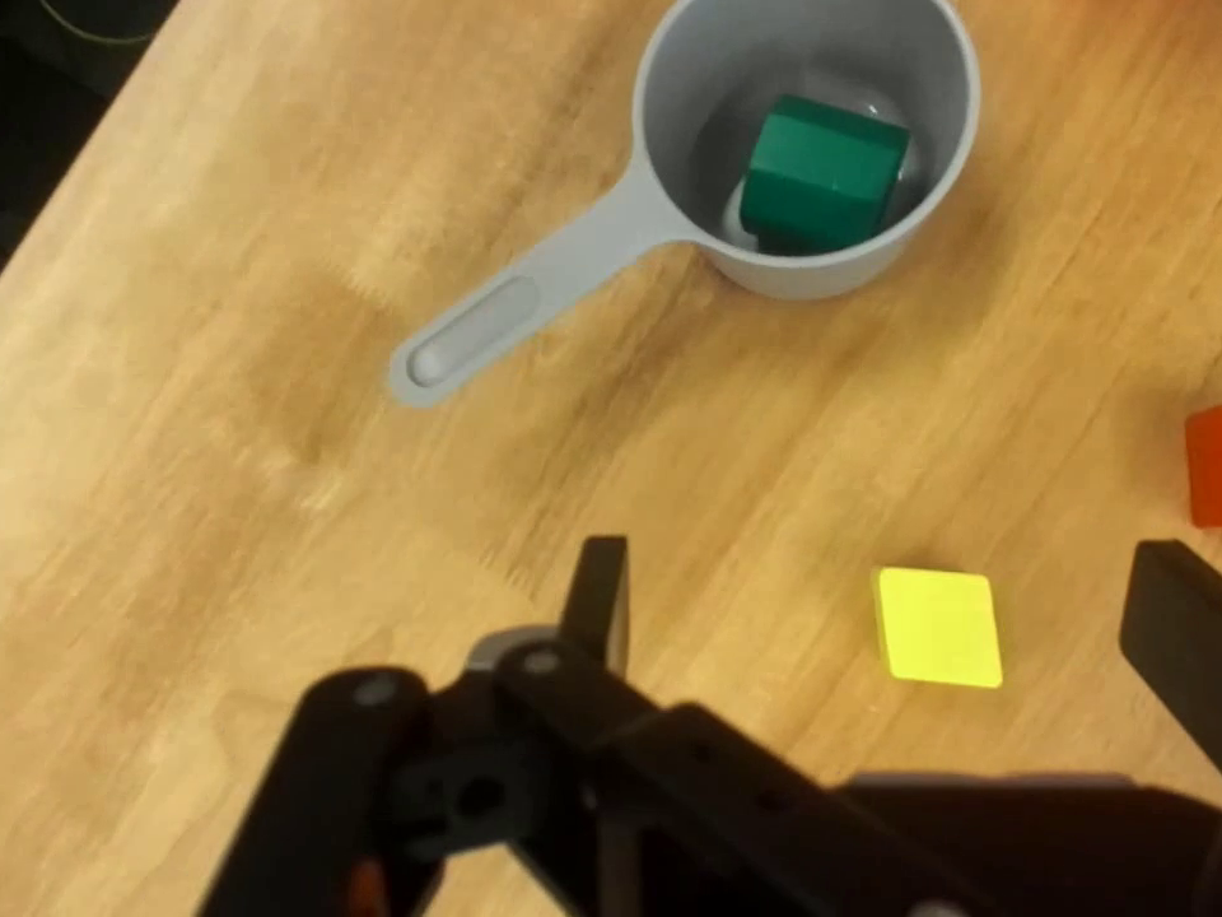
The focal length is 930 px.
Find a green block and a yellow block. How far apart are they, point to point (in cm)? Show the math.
Green block: at (825, 167), depth ≈ 24.9 cm
Yellow block: at (937, 625), depth ≈ 24.1 cm
Offset across the image ≈ 12.4 cm
Depth offset = 24.9 − 24.1 = 0.8 cm
Distance = √(offset across the image² + depth offset²) = √(12.4² + 0.8²) = 12.4 cm
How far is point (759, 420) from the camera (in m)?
0.287
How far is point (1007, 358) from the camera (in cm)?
27.9
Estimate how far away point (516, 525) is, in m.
0.293
